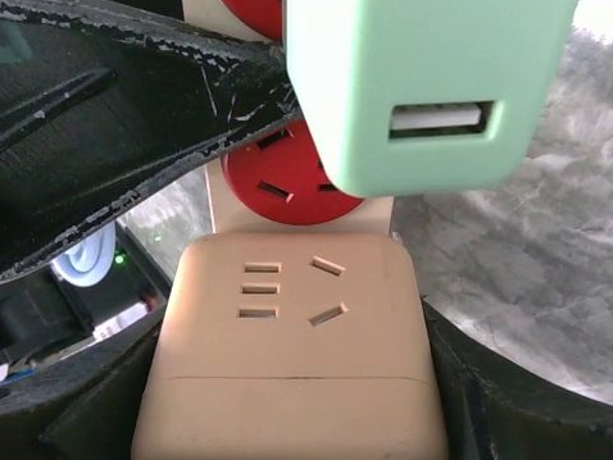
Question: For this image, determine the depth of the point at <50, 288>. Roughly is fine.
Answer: about 45 centimeters

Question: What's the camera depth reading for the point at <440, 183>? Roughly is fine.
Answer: about 6 centimeters

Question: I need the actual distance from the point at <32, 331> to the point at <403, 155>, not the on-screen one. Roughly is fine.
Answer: about 45 centimeters

